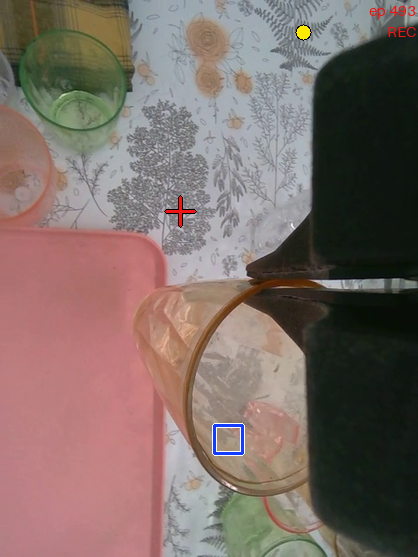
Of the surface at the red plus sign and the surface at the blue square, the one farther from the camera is the surface at the red plus sign.
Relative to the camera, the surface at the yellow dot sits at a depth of 387 mm.
